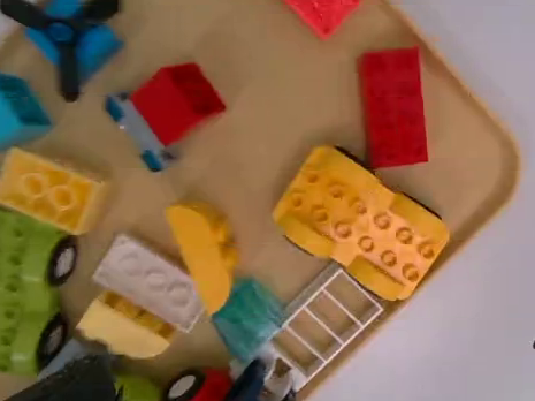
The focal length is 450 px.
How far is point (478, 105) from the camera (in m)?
0.266
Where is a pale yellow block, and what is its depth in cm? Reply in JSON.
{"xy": [128, 324], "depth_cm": 24.8}
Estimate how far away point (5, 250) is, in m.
0.242
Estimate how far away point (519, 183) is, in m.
0.279
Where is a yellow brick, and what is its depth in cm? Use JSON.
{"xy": [50, 190], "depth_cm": 24.1}
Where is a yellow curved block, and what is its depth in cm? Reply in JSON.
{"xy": [203, 254], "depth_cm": 24.5}
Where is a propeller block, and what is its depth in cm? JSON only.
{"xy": [74, 33], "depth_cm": 22.8}
